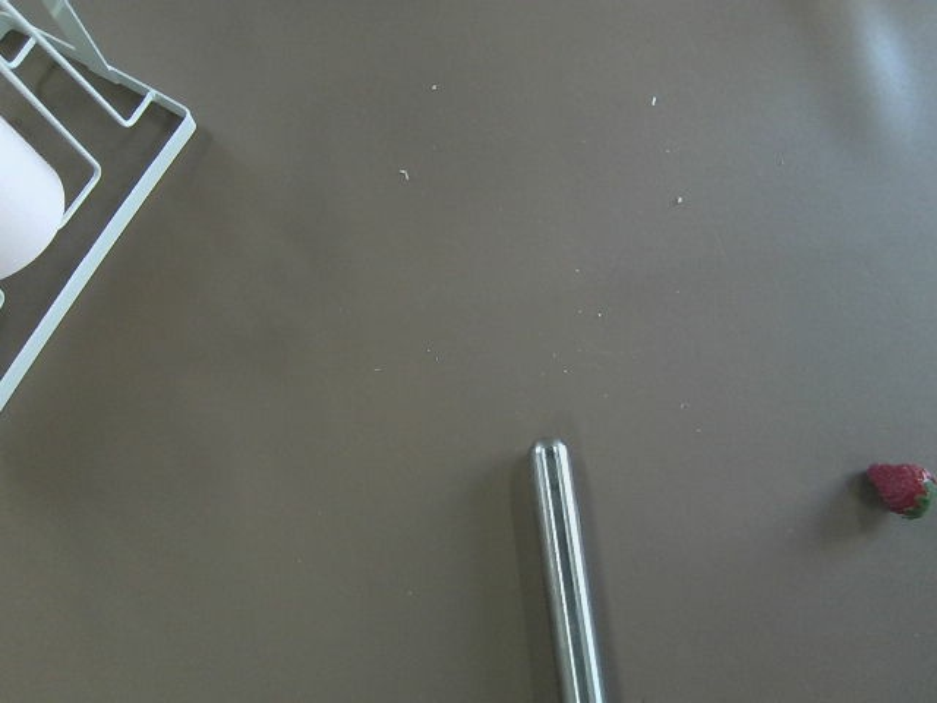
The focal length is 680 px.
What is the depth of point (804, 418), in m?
0.420
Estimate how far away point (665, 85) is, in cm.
45.8
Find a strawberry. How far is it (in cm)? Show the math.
Position in the image: (905, 486)
Endpoints: (901, 465), (901, 516)
Size in the image = 516 - 465 = 51 px
True size: about 3.0 cm
Depth = focal length * true size / size in the image = 680 * 3.0 / 51 = 40.0 cm
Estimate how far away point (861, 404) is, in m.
0.427
